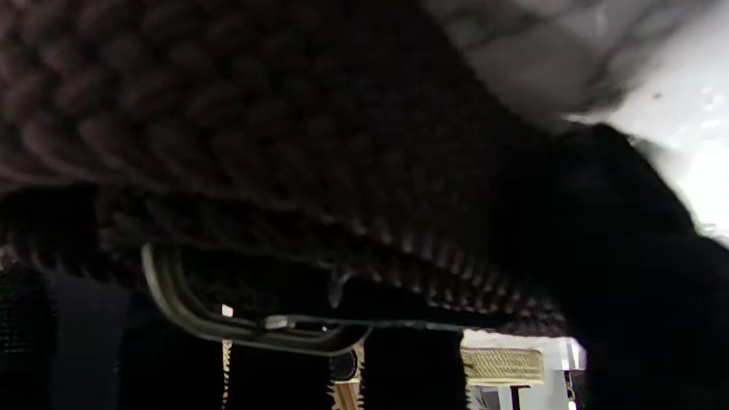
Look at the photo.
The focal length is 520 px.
<question>Which is nearer to the camera, would you say: the point at (x=246, y=156) or the point at (x=714, y=146)?</question>
<answer>Going with the point at (x=246, y=156).</answer>
<question>From this vantage point, how far off is the point at (x=582, y=55)? Give it in cm. Roughly is fine.</question>
<answer>Close to 9 cm.</answer>
<question>Is the point at (x=697, y=49) in front of the point at (x=229, y=26), as seen from the camera?</question>
<answer>No.</answer>
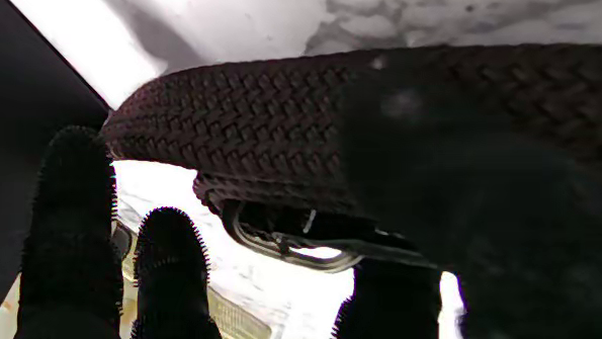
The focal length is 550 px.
<question>Which is nearer to the camera, would you say: the point at (x=259, y=17) or the point at (x=198, y=62)?</question>
<answer>Going with the point at (x=259, y=17).</answer>
<question>From this vantage point, how far off is the point at (x=392, y=39)? Give it in cm. Roughly is fine.</question>
<answer>Close to 12 cm.</answer>
<question>Is the point at (x=35, y=39) in front of the point at (x=338, y=17), as seen from the camera?</question>
<answer>No.</answer>
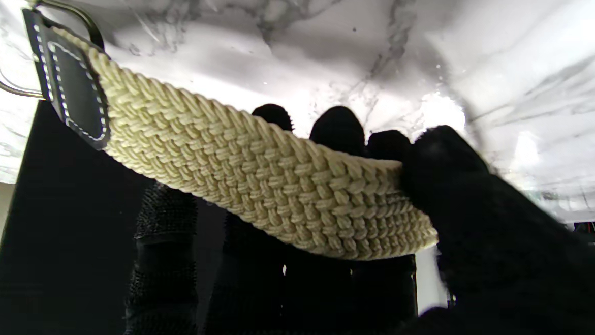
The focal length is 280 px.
<question>Which is nearer to the camera, would you say: the point at (x=221, y=50) or the point at (x=468, y=97)?</question>
<answer>Going with the point at (x=221, y=50).</answer>
<question>From this vantage point, how far off is the point at (x=187, y=60)? Give it in cm. Roughly is fine.</question>
<answer>Close to 13 cm.</answer>
<question>Is the point at (x=409, y=37) in front of the point at (x=316, y=223), as seen from the camera?</question>
<answer>No.</answer>
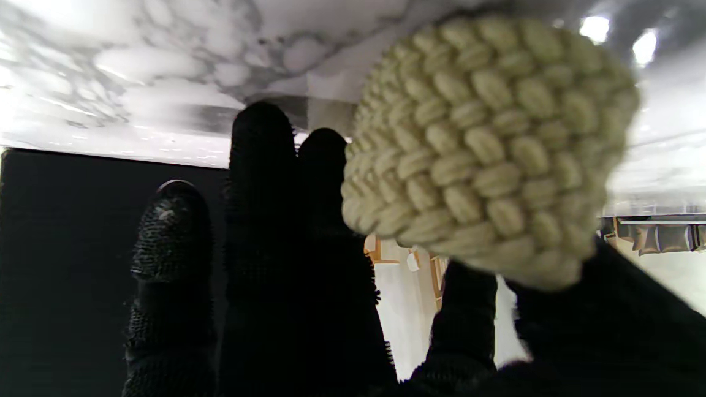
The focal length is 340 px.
<question>Which is nearer to the camera, would you say: the point at (x=309, y=99) or the point at (x=525, y=68)?</question>
<answer>Going with the point at (x=525, y=68).</answer>
<question>From this vantage point, how far off is the point at (x=64, y=222)? Give it in cm. Roughly is fine.</question>
<answer>Close to 14 cm.</answer>
<question>Is the point at (x=341, y=52) in front of the point at (x=61, y=279), as seen from the camera?</question>
<answer>Yes.</answer>
